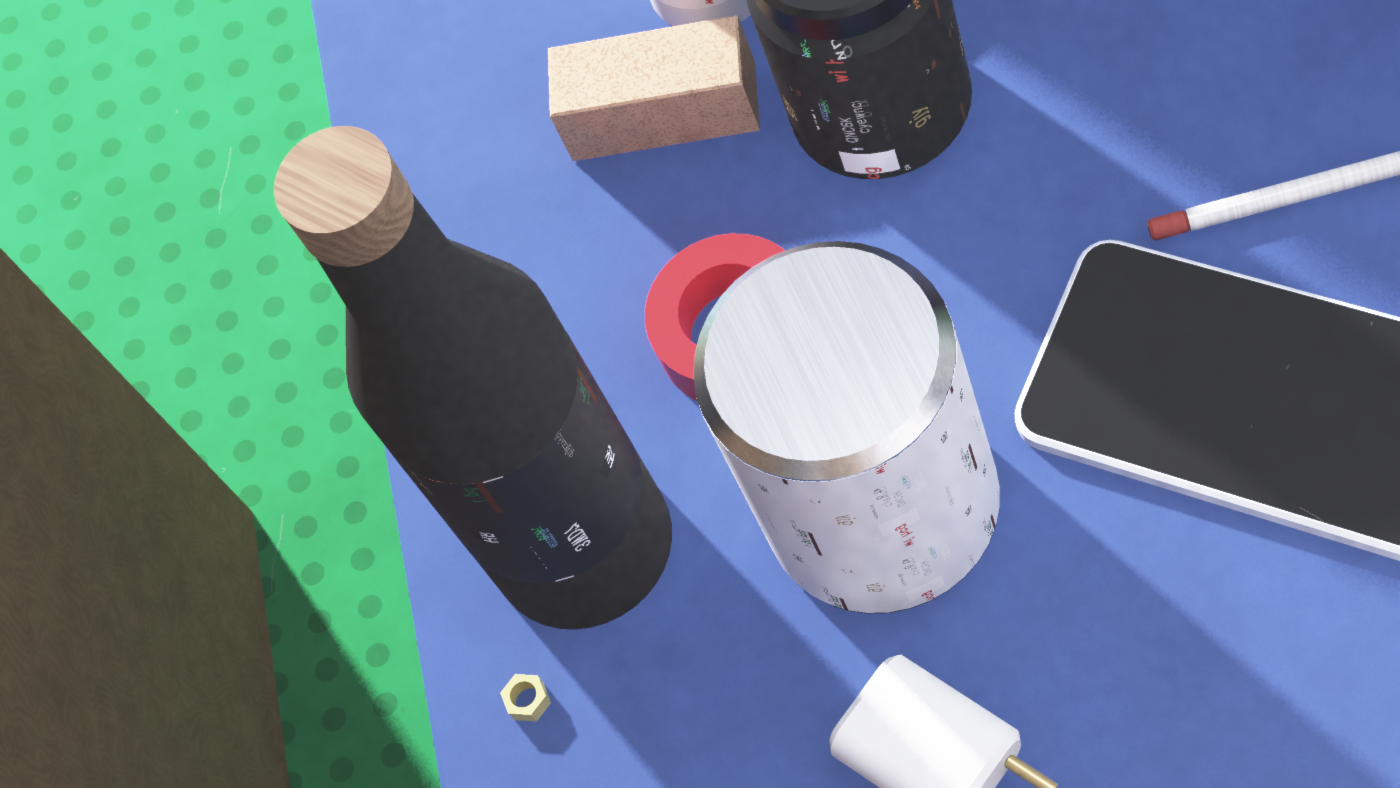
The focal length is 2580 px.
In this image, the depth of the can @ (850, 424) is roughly 70.0 cm.
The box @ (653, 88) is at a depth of 85.9 cm.
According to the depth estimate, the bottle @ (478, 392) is 68.1 cm from the camera.
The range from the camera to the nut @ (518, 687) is 80.5 cm.
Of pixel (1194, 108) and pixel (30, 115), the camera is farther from pixel (30, 115).
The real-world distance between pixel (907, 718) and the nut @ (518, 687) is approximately 12.7 cm.
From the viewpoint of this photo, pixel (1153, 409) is 79.3 cm away.
